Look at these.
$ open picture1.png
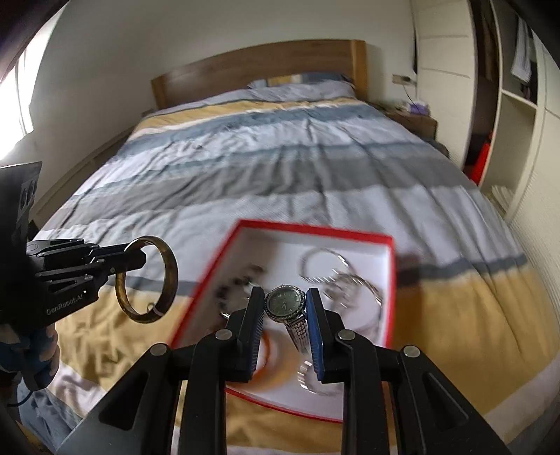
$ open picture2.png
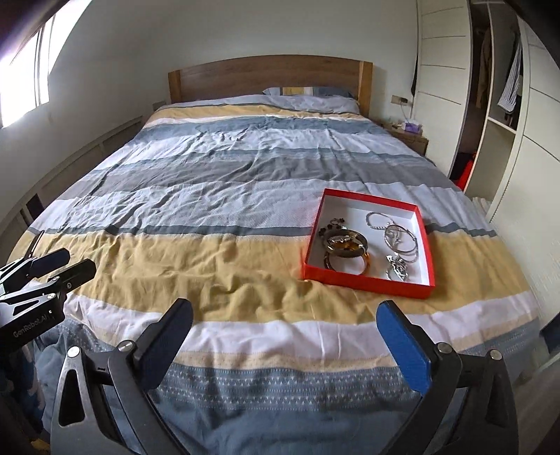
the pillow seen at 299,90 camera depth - 154.4 cm
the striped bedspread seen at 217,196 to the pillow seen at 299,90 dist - 153.0 cm
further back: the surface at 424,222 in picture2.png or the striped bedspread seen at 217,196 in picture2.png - The striped bedspread seen at 217,196 in picture2.png
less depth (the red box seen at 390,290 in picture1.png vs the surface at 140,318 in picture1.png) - The surface at 140,318 in picture1.png
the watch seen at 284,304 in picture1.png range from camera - 11.8 cm
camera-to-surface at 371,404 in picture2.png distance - 16.0 cm
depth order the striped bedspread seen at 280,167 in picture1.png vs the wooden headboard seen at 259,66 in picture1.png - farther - The wooden headboard
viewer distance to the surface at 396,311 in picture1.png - 19.4 cm
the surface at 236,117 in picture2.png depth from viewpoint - 126.9 cm
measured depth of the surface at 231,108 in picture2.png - 136.3 cm
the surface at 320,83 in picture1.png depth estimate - 124.5 cm
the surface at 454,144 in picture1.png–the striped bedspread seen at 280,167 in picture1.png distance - 137.4 cm
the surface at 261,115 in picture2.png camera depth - 126.4 cm
